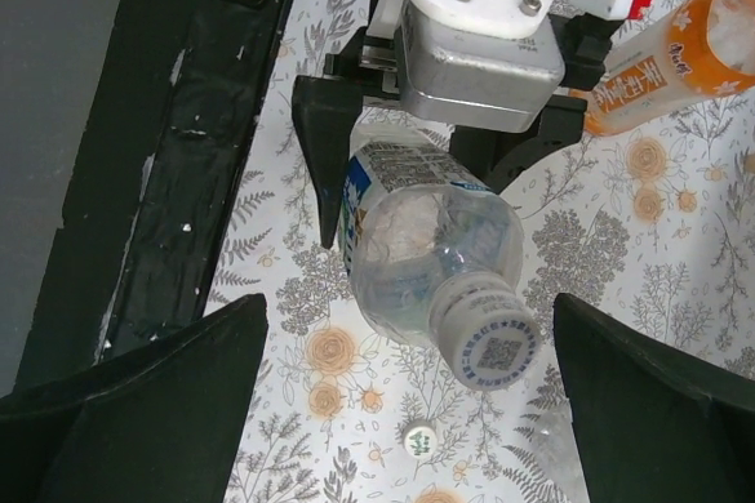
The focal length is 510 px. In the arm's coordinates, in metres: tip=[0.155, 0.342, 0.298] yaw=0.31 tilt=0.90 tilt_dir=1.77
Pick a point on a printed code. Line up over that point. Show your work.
Printed code: at (497, 342)
Going straight down, the gripper lands at: (396, 296)
Error right in the image ≈ 0.025 m
Error up in the image ≈ -0.010 m
Image right, in the arm's axes = (cos(yaw), sin(yaw)) = (cos(0.31), sin(0.31)) = (0.952, 0.305)
Image up, in the arm's axes = (-sin(yaw), cos(yaw)) = (-0.305, 0.952)
Move = error right × image right + error up × image up = 0.025 × (0.952, 0.305) + (-0.010) × (-0.305, 0.952) = (0.027, -0.002) m
Target = tip + move = (0.155, 0.342) + (0.027, -0.002) = (0.182, 0.340) m
Length of the move = √(0.027² + (-0.002)²) = 0.027 m
Lined up before the move (within 0.02 m)? 0.027 ≥ 0.02, so no
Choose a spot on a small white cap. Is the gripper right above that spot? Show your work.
Small white cap: at (418, 440)
Going straight down, the gripper lands at: (396, 296)
Error right in the image ≈ 0.044 m
Error up in the image ≈ -0.142 m
Image right, in the arm's axes = (cos(yaw), sin(yaw)) = (cos(0.31), sin(0.31)) = (0.952, 0.305)
Image up, in the arm's axes = (-sin(yaw), cos(yaw)) = (-0.305, 0.952)
Move = error right × image right + error up × image up = 0.044 × (0.952, 0.305) + (-0.142) × (-0.305, 0.952) = (0.085, -0.122) m
Target = tip + move = (0.155, 0.342) + (0.085, -0.122) = (0.240, 0.220) m
Length of the move = √(0.085² + (-0.122)²) = 0.149 m
Lined up (within 0.02 m)? 0.149 ≥ 0.02, so no
